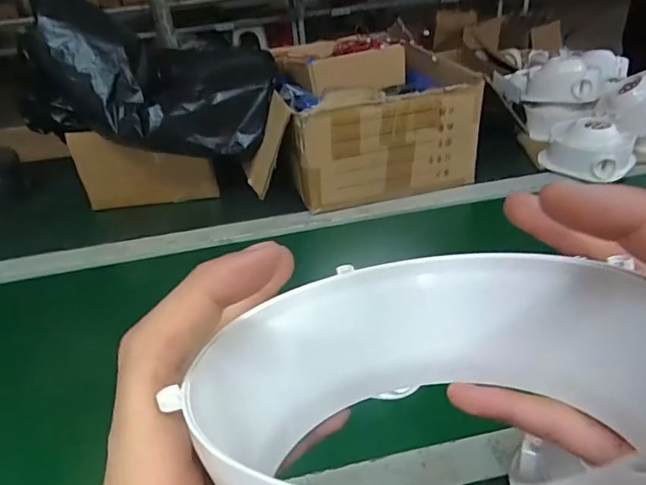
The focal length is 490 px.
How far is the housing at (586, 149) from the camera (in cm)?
83.8
